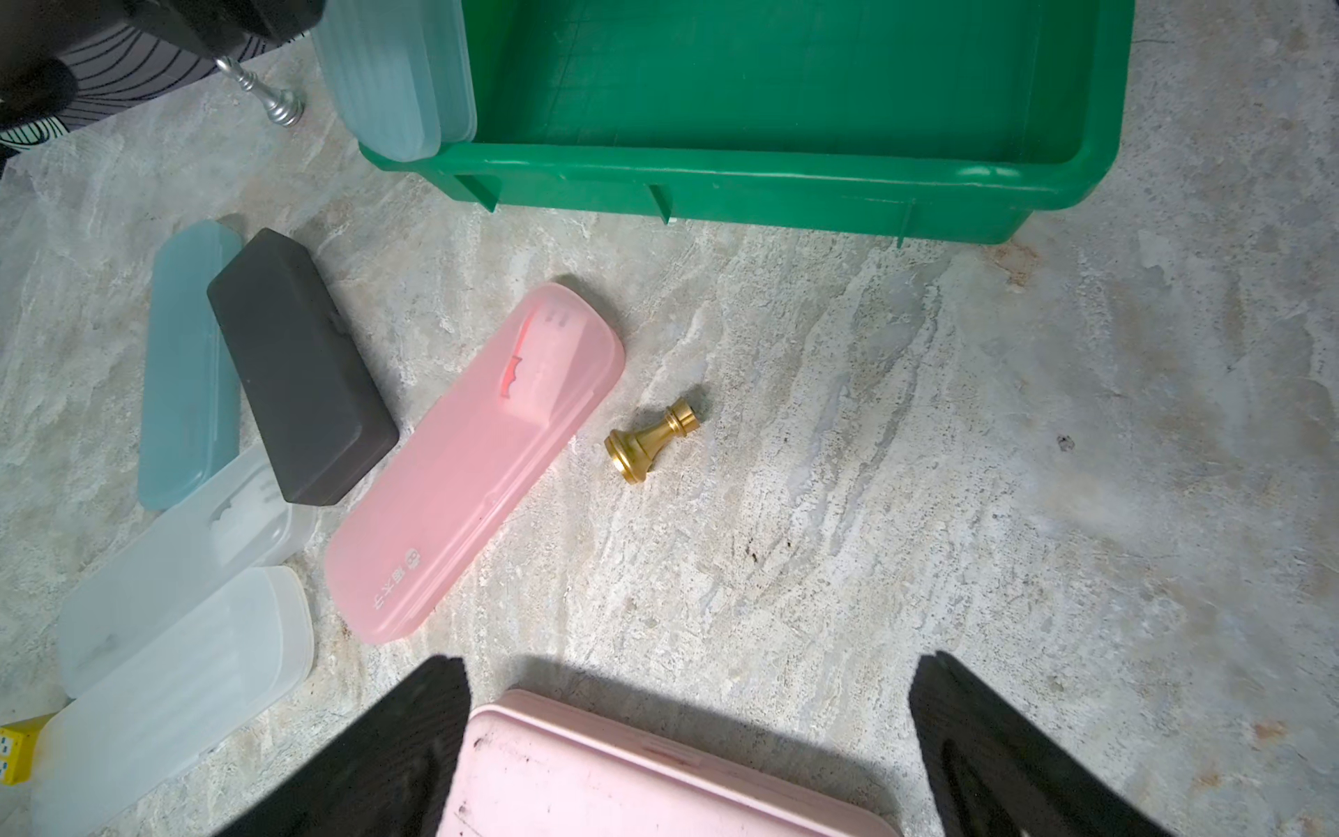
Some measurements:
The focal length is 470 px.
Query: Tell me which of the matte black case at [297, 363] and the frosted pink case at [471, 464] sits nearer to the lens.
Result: The frosted pink case.
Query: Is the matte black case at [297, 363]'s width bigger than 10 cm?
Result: No.
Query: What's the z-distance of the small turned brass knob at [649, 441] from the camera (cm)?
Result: 23.2 cm.
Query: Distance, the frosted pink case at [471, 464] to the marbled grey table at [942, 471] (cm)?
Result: 23.6 cm.
